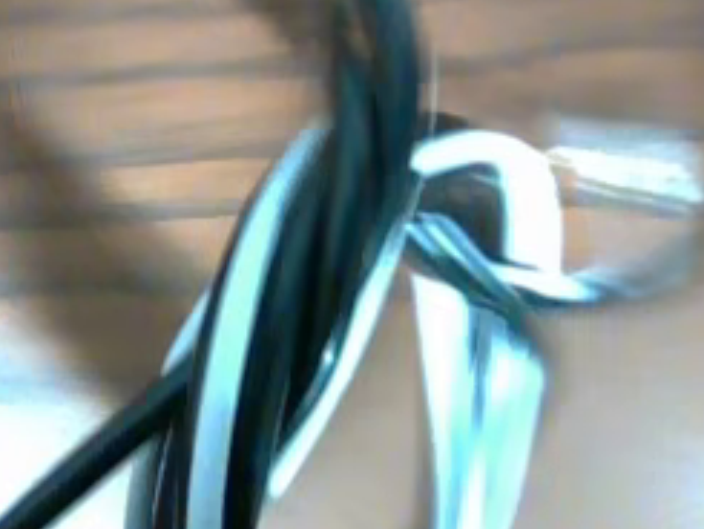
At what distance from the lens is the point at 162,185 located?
0.19m

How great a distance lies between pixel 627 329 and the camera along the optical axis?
0.26 metres

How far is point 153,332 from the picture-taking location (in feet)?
0.62

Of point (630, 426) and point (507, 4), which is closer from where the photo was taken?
point (507, 4)

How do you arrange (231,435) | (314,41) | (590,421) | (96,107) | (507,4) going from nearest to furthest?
(231,435), (96,107), (314,41), (507,4), (590,421)

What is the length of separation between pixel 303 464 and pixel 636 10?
13.7 cm

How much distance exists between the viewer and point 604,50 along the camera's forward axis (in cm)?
24.0

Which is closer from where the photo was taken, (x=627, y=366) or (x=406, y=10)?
(x=406, y=10)

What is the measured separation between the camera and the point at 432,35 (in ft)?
0.70

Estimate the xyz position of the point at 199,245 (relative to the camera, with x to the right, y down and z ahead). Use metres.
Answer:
(-0.032, -0.004, 0.192)

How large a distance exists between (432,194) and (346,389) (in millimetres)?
49

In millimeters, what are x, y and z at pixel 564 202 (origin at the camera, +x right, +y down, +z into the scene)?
(51, -15, 241)

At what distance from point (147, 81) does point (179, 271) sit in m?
0.04

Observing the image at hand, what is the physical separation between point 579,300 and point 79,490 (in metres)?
0.14

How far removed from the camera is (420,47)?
0.698 feet

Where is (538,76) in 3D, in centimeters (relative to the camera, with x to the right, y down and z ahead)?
(4.3, -4.4, 23.1)

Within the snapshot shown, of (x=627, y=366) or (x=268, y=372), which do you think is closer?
(x=268, y=372)

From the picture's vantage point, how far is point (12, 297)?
6.83 inches

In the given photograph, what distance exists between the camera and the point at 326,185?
10.4cm

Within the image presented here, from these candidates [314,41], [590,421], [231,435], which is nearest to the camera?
[231,435]

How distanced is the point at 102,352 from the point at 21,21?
0.218ft

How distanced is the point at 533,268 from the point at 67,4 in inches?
5.09

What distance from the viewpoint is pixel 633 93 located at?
247 millimetres
